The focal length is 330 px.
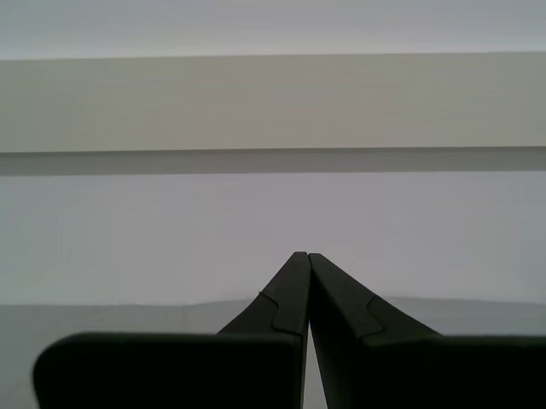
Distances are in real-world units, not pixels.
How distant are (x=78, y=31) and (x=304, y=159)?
0.34 metres

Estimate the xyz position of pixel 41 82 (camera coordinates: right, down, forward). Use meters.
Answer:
(-0.302, -0.158, 0.416)

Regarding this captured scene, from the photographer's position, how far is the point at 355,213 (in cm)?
51.8

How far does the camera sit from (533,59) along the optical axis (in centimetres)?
39.8

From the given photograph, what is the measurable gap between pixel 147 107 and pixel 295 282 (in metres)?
0.42

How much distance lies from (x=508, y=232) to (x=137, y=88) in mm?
588

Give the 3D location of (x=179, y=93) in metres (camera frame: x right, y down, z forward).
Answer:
(-0.126, -0.144, 0.420)

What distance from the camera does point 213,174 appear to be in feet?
1.66

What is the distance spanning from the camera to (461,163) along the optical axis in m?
0.49

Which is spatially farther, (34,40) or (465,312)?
(465,312)

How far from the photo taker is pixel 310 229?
20.81 inches

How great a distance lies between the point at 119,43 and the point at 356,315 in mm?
482

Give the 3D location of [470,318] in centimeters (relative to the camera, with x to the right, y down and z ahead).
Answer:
(31.3, 18.3, 53.3)

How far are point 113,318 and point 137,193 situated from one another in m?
0.22

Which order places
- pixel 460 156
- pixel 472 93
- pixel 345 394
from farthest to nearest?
1. pixel 460 156
2. pixel 472 93
3. pixel 345 394

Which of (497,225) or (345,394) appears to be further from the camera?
(497,225)

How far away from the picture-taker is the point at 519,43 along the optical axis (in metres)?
0.41

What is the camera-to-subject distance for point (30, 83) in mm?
416

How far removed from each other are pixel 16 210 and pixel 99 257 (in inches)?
5.84

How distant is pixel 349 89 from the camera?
1.356 ft

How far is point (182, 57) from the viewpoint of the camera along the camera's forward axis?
1.305 ft

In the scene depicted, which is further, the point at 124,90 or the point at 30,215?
the point at 30,215

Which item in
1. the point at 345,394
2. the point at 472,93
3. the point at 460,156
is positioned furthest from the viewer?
the point at 460,156
